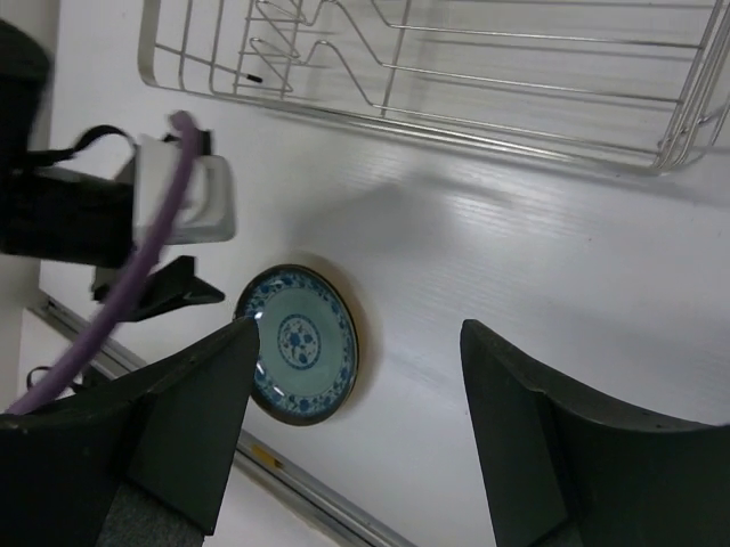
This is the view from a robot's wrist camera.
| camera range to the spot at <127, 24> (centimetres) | 54.6 |
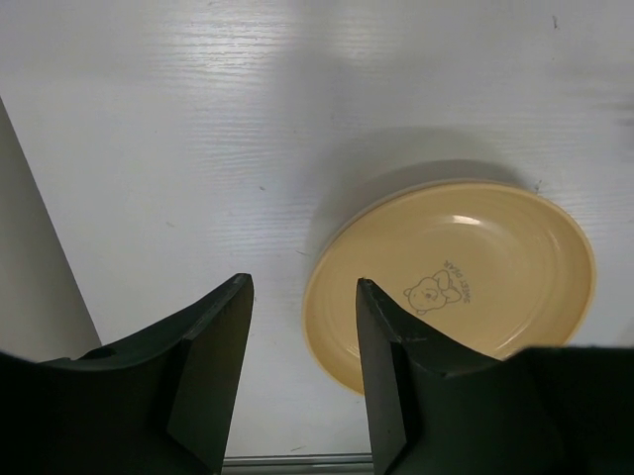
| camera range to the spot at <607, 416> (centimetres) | 3.0 |
